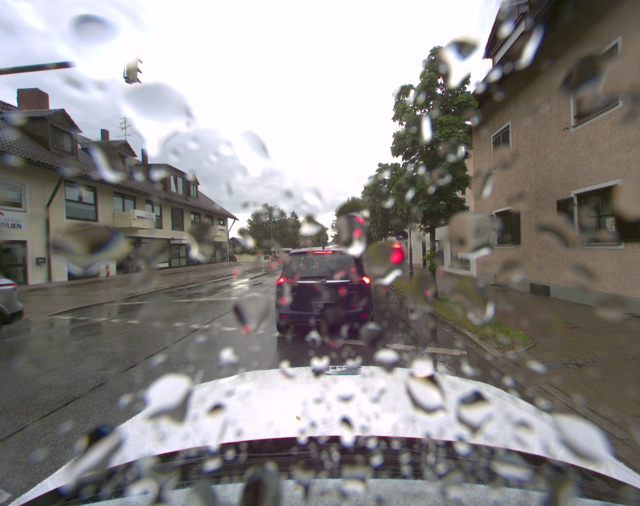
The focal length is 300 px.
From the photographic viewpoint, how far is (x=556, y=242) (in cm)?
806

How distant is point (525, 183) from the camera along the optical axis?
9392 mm

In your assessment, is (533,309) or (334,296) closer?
(334,296)

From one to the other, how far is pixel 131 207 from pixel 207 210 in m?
10.2

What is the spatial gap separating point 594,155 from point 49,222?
22.4 meters

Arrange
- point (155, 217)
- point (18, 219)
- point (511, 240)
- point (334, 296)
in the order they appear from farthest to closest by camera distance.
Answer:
1. point (155, 217)
2. point (18, 219)
3. point (511, 240)
4. point (334, 296)

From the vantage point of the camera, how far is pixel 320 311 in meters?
5.07

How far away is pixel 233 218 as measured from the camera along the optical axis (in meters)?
39.6

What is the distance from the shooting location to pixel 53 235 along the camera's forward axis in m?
16.6

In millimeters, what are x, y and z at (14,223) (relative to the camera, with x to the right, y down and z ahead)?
(-14049, -1348, 14679)

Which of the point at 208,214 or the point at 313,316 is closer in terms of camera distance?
the point at 313,316

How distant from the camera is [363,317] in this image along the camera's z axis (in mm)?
5071

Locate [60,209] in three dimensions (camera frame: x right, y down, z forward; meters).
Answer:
(-13.91, -2.33, 17.02)

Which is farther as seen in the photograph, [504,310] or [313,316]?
[504,310]

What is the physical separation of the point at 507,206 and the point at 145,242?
2457 centimetres

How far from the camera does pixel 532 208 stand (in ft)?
29.6

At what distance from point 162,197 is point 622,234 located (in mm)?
26697

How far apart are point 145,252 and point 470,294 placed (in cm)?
2365

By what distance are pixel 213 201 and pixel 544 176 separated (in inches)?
1563

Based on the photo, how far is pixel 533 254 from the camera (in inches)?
357

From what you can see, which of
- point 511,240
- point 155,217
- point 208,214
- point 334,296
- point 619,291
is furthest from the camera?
point 208,214

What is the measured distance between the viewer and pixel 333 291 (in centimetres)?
511

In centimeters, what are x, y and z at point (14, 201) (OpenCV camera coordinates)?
(-1425, -238, 1491)
